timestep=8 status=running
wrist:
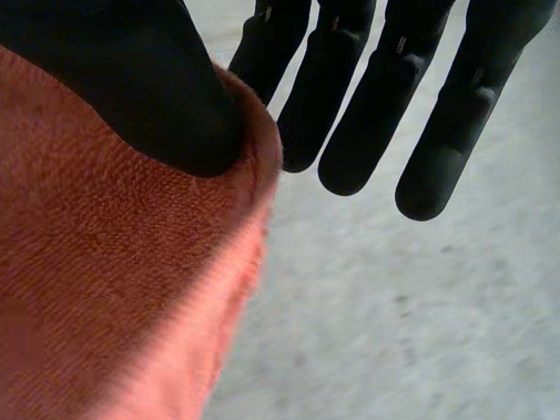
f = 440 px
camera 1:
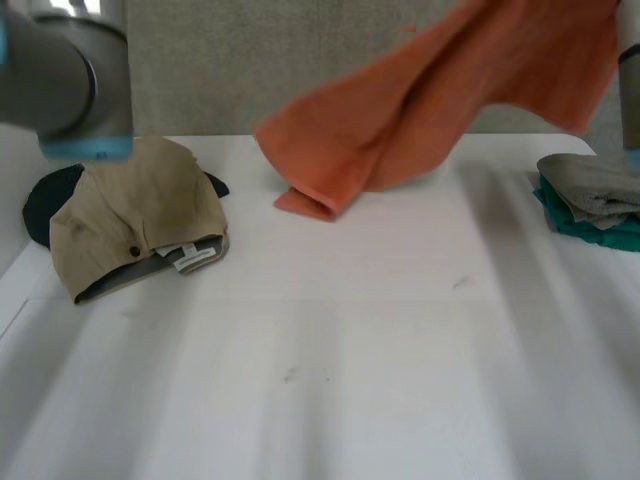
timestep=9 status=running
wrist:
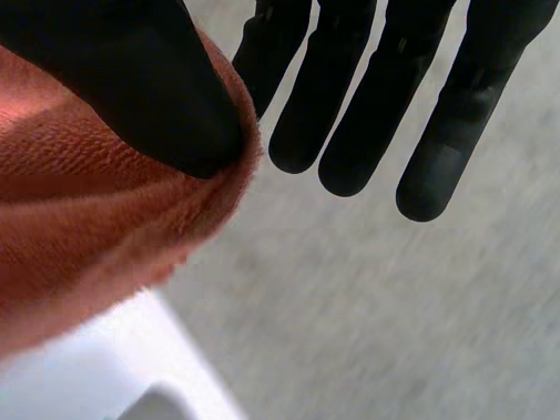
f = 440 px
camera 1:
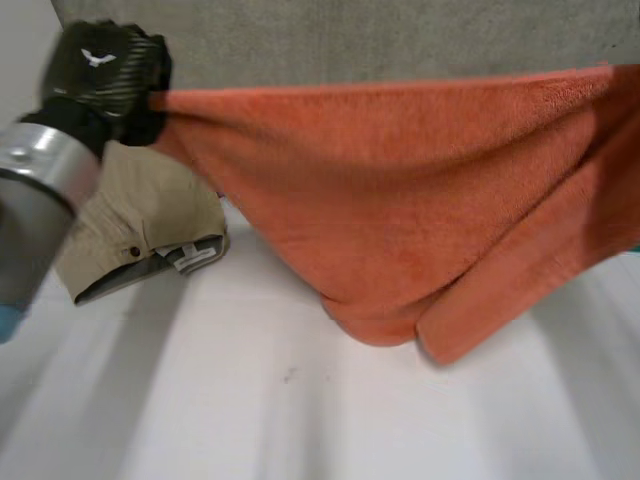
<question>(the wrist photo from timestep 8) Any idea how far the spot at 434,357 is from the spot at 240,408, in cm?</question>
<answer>They're about 30.2 centimeters apart.</answer>
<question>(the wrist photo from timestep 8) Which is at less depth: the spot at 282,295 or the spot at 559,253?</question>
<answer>The nearer one is the spot at 282,295.</answer>
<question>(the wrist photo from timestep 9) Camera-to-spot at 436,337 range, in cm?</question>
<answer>That's 66.8 centimeters.</answer>
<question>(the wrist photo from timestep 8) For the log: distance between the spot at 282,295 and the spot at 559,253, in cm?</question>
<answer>Around 58.2 centimeters.</answer>
